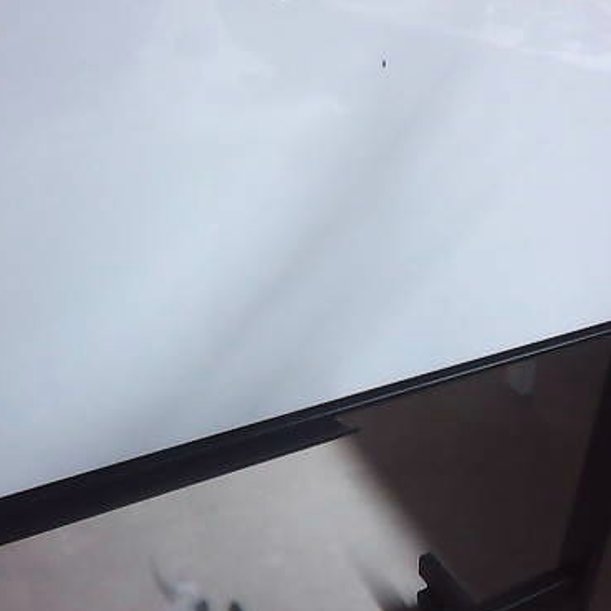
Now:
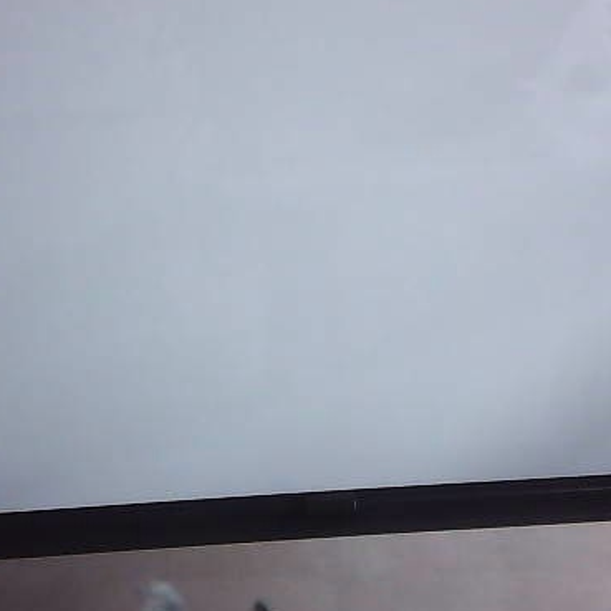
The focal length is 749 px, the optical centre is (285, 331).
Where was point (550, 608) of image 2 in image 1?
[235, 543]
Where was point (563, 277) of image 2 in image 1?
[109, 275]
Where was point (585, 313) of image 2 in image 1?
[138, 305]
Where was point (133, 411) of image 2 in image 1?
out of view
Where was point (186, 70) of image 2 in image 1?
out of view
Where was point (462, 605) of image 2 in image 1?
[157, 563]
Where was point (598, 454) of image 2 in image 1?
[182, 425]
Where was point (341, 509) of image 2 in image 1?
out of view
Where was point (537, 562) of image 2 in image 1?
[221, 503]
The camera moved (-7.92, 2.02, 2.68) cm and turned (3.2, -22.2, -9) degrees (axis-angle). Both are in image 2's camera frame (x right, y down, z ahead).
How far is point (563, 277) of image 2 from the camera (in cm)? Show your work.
Same point in image 1: (109, 275)
Lens distortion: small
With the camera's turn undone = (109, 275) rotated by (-3.2, 22.2, 9) degrees = (410, 314)
Disparity in x = 410 − 563 = -153 px
Pixels from centre = 410 − 285 = 125 px
Depth = (focal length × move right − pixels from centre × move ahead) ÷ disparity = (749 × (-7.92) − 125 × 2.68) ÷ (-153) = (-5932.08 − 335) ÷ (-153) = -6267.08 ÷ (-153) = 41.0 cm
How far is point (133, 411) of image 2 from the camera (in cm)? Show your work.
Same point in image 1: out of view, so can't triangulate
Estimated depth ≈ 43.7 cm
